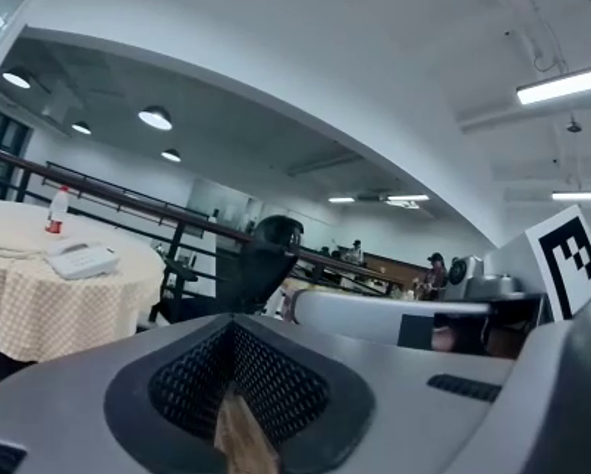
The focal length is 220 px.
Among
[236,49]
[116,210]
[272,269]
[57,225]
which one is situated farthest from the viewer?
[116,210]

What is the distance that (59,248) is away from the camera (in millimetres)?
430

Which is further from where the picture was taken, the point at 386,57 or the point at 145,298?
the point at 386,57

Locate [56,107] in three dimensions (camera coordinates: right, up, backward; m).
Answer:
(-4.863, 2.658, -2.367)

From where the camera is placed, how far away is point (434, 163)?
272.6cm

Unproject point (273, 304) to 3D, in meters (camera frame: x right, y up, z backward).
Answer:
(-0.151, -0.507, -1.660)

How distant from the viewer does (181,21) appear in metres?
1.151

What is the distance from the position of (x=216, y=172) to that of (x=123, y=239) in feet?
19.654

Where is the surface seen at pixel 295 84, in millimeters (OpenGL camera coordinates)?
(66, 1318, -1695)

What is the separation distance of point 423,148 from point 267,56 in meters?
2.127

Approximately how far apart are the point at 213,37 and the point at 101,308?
2065 mm

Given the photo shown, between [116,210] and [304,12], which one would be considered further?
[116,210]

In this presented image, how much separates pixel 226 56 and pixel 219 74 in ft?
0.641

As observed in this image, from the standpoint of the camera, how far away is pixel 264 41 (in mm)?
1515

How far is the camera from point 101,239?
2.631 feet

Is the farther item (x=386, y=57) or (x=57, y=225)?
(x=386, y=57)

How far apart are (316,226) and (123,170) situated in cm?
700.7

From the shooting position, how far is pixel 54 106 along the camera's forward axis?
7.578ft

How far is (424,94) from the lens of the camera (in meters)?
2.454

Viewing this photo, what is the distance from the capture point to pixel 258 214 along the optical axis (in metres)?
7.821

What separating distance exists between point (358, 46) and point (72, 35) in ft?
9.164

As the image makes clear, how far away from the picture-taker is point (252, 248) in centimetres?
97.4

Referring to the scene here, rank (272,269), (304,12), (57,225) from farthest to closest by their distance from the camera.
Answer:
(304,12), (272,269), (57,225)
